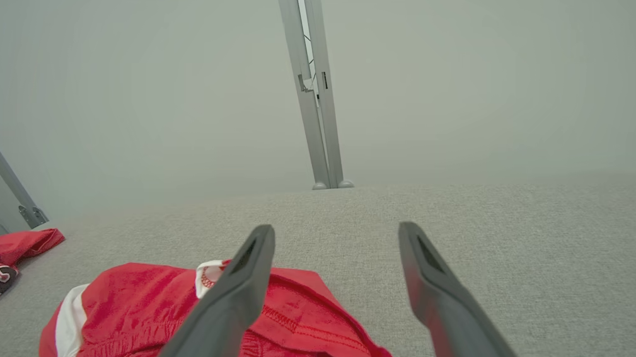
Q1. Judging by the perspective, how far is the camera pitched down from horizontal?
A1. 25 deg

